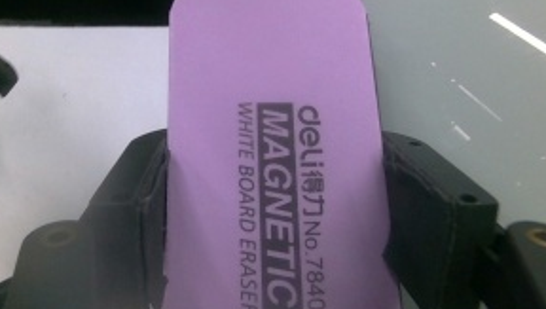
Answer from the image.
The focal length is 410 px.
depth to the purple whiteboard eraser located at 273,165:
3.6 in.
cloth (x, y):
Not visible.
